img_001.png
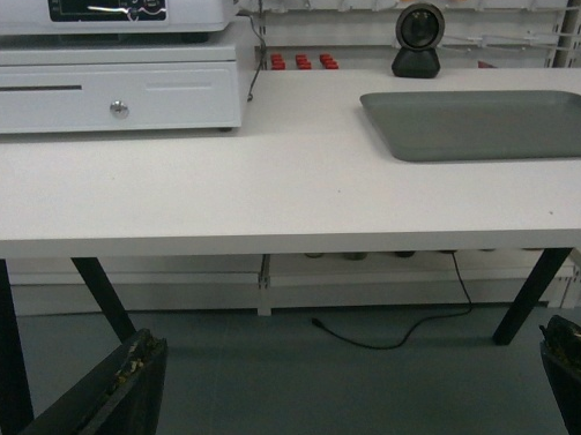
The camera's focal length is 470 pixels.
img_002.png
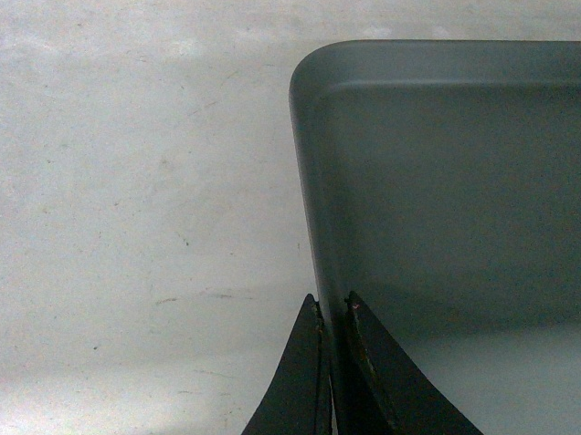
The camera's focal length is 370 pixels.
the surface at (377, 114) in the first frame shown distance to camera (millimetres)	704
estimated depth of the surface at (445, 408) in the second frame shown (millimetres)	62
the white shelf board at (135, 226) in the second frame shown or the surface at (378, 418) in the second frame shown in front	surface at (378, 418) in the second frame shown
